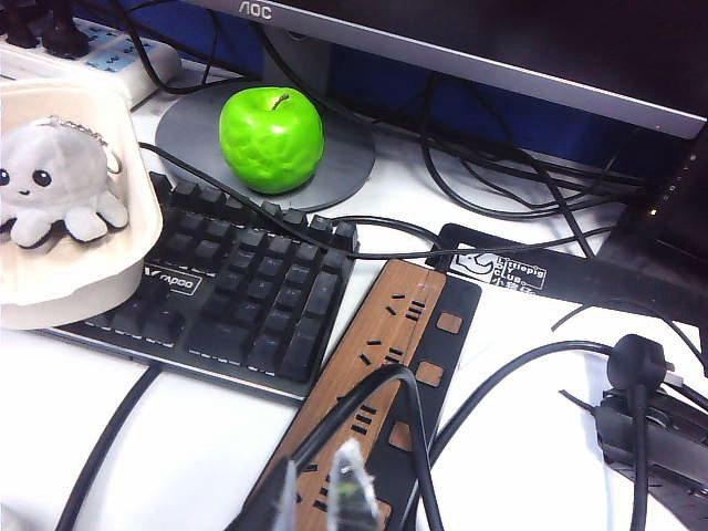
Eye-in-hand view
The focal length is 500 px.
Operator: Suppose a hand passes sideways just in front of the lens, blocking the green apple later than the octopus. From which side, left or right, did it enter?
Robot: left
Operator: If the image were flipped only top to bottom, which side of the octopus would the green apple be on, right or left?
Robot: right
